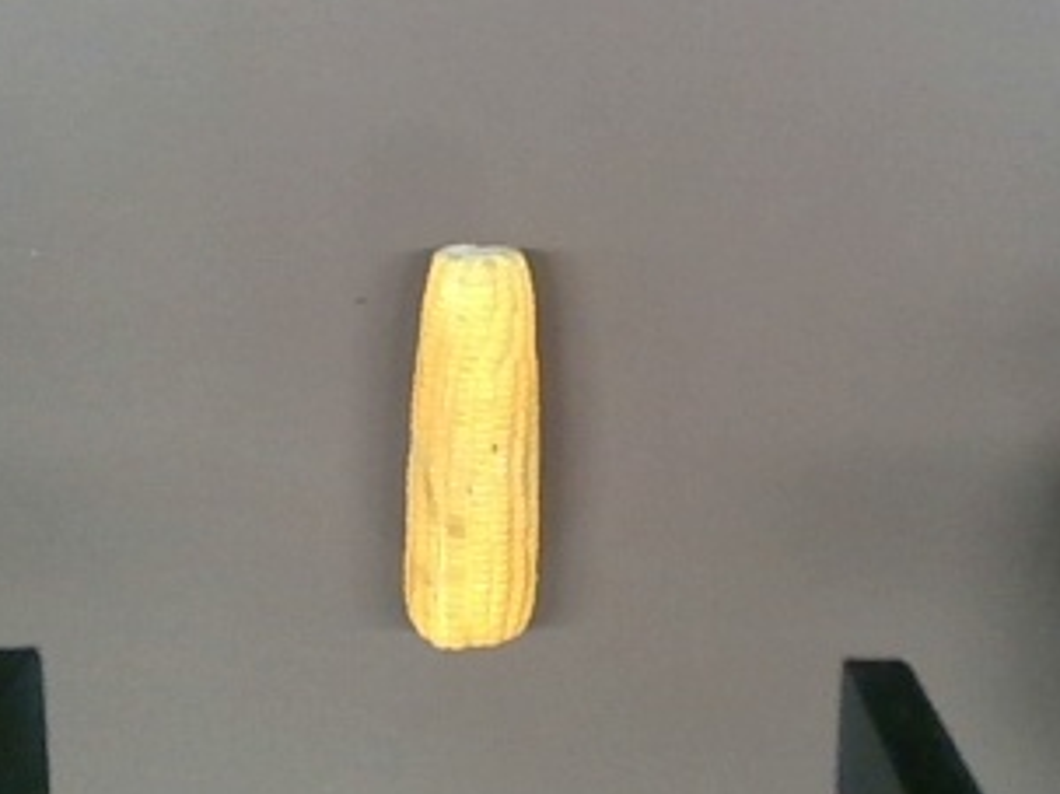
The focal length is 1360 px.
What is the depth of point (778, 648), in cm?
56.1
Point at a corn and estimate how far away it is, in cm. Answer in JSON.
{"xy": [477, 410], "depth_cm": 50.6}
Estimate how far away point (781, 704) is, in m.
0.565
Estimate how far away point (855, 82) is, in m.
0.526
